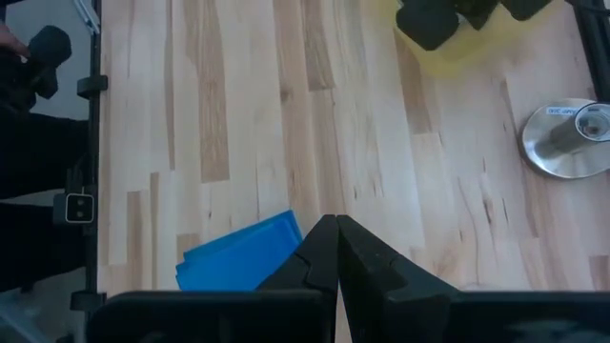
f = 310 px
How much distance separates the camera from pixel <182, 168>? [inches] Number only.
18.9
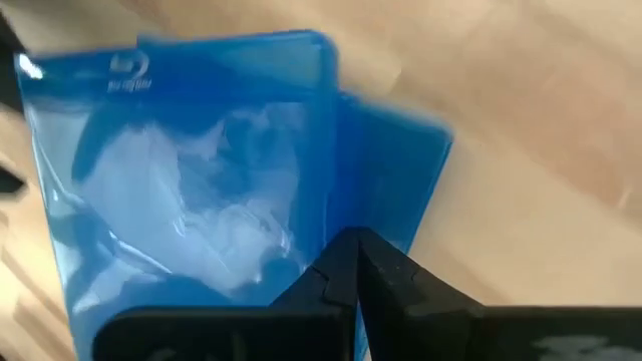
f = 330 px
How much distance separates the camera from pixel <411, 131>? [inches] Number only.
4.6
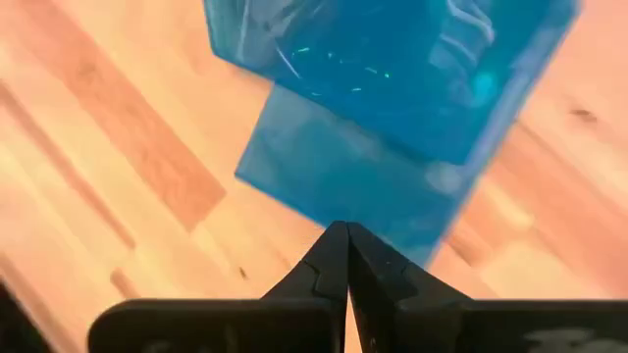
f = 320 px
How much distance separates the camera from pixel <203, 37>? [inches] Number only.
9.0
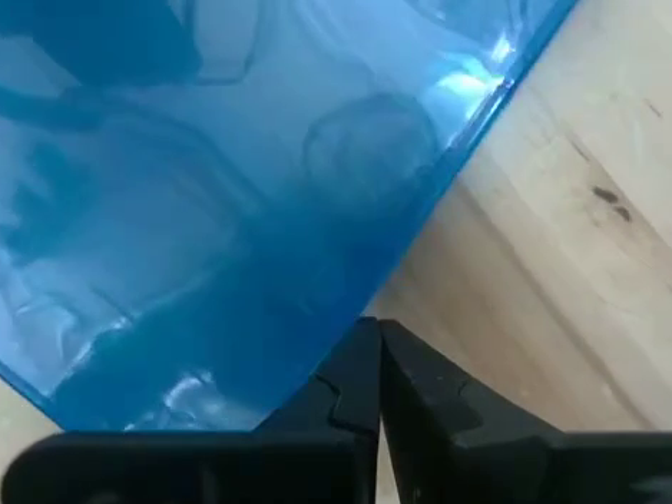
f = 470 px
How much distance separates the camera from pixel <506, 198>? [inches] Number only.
4.4
